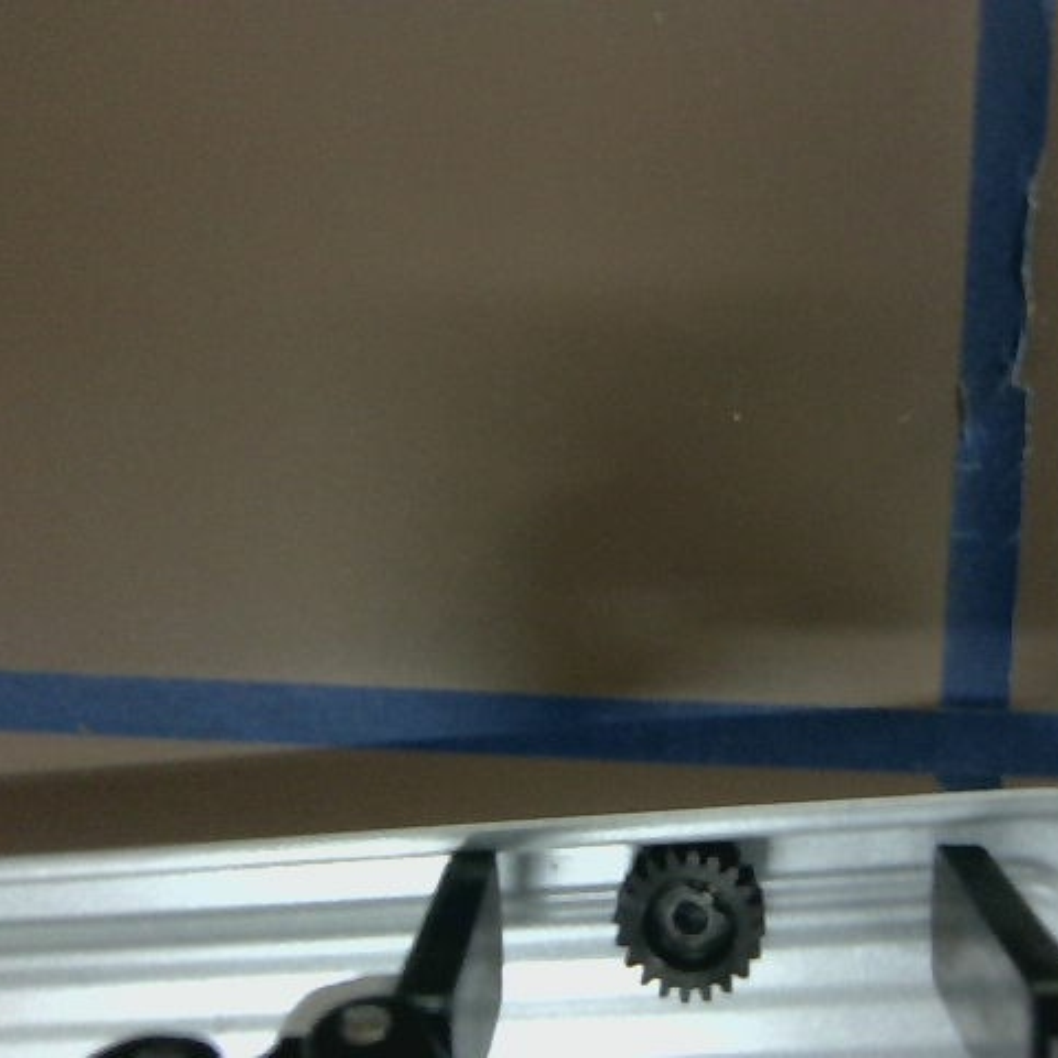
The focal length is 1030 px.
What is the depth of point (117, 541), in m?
0.159
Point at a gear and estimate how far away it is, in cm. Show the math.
Position in the image: (688, 915)
Edge pixels: (616, 923), (763, 923)
Size in the image = 763 − 616 = 147 px
True size ≈ 2.1 cm
Depth = focal length × true size / size in the image = 1030 × 2.1 / 147 = 14.7 cm
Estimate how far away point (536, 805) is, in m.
0.157
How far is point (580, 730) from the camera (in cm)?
15.6
